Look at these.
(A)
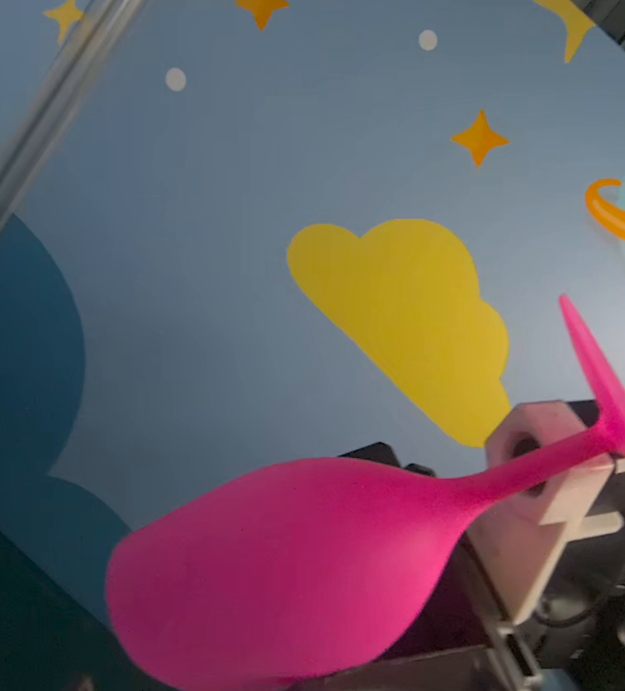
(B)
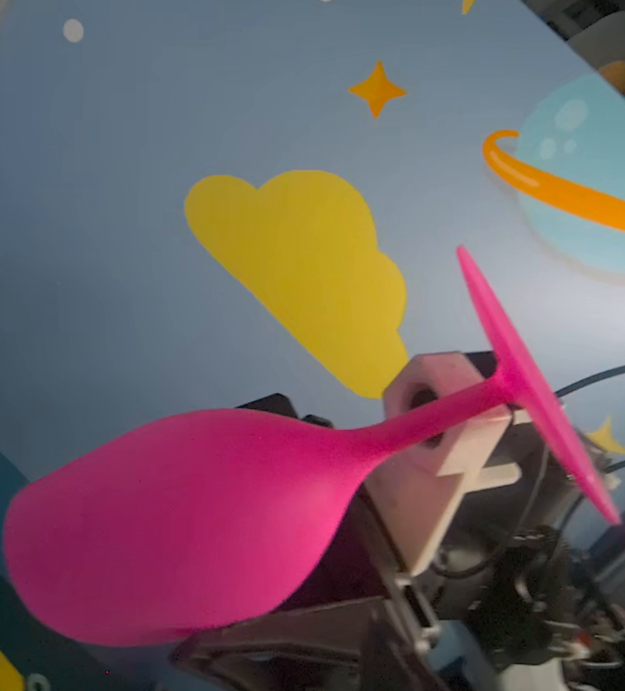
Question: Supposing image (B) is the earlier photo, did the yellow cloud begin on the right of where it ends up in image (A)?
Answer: no

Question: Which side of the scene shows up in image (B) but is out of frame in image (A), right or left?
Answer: right

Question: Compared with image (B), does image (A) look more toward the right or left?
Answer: left

